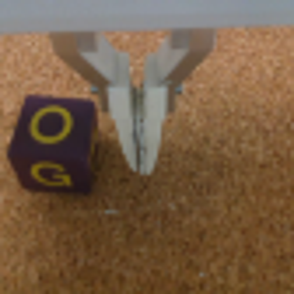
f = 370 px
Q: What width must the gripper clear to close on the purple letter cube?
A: 0.04m
